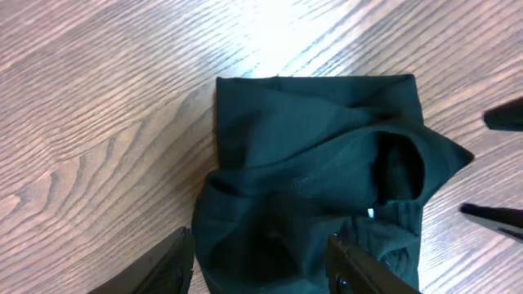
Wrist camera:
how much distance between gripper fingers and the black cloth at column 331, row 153 11.6cm
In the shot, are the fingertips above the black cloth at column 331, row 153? no
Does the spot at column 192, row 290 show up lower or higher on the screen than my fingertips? lower
